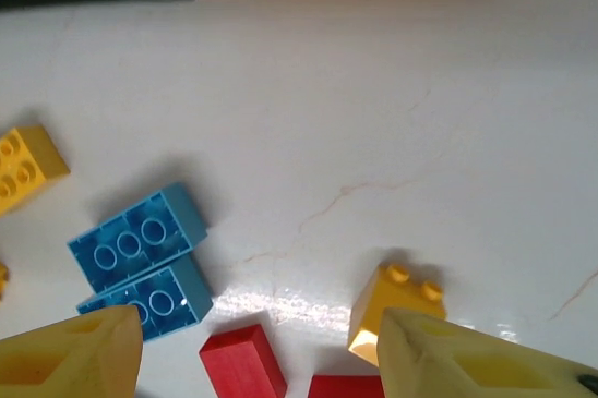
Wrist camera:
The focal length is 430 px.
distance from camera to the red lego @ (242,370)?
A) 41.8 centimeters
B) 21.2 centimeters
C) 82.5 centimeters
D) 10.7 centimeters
B
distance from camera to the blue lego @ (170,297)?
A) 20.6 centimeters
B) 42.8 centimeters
A
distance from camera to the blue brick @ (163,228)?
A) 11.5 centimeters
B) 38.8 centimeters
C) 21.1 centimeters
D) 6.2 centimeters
C
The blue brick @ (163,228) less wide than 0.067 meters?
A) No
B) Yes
B
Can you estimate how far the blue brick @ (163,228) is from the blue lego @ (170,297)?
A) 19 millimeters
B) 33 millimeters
B
